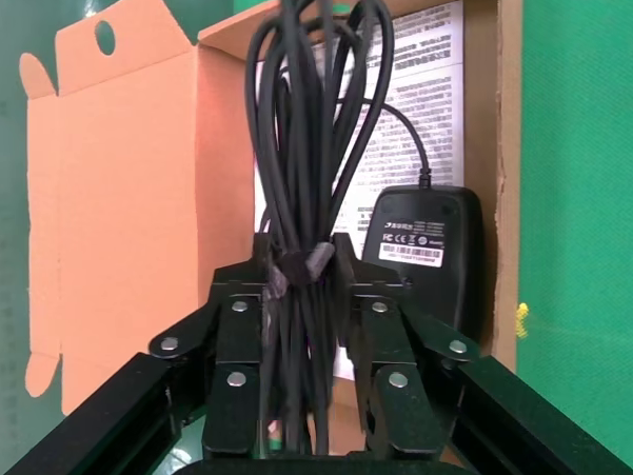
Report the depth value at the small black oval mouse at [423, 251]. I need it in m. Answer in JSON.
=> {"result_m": 0.202}
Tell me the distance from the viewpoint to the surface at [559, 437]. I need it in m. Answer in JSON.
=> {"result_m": 0.087}
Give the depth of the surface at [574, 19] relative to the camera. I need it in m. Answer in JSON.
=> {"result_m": 0.190}
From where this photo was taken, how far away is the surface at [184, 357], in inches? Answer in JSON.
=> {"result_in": 4.0}
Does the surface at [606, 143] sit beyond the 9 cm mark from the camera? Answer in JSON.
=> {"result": true}
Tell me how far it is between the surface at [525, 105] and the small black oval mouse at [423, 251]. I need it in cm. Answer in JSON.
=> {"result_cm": 7.5}
